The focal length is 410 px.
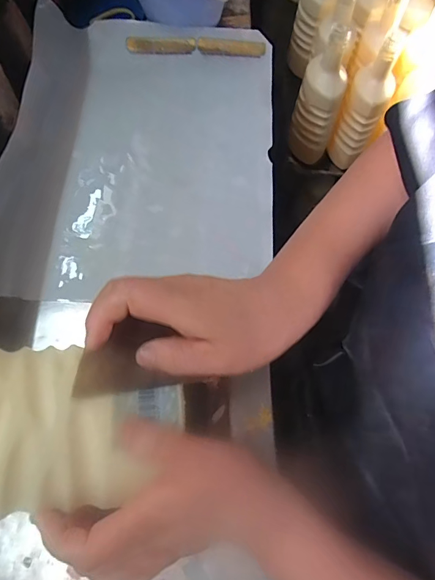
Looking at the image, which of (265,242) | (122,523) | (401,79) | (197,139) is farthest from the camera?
(401,79)

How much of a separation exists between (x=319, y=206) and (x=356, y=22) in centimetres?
60.5

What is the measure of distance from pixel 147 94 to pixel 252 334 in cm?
40.4

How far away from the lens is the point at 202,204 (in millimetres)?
472

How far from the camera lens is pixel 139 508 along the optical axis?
10.41 inches

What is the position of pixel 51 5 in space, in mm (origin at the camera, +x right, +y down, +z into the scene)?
(-210, -363, 503)

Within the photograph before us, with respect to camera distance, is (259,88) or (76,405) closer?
(76,405)

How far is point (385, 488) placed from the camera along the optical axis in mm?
281

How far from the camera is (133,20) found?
1.708 feet

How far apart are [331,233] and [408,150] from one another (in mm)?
93

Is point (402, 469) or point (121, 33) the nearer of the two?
point (402, 469)

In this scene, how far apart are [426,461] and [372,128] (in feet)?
1.856

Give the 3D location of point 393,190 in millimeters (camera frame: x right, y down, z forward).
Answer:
(141, -80, 313)

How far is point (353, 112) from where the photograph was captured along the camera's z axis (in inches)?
25.13

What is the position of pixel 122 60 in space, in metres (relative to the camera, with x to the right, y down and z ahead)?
(-0.127, -0.309, 0.533)

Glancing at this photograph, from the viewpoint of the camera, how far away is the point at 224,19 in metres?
0.561

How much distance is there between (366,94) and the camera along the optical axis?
24.19 inches

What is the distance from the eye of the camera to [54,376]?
0.278m

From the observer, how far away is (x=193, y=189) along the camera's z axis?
480 mm

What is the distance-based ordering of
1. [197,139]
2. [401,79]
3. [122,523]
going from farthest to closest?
[401,79] → [197,139] → [122,523]

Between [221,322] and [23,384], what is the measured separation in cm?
12.9

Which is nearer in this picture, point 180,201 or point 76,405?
point 76,405

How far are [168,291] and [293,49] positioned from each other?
0.755 metres
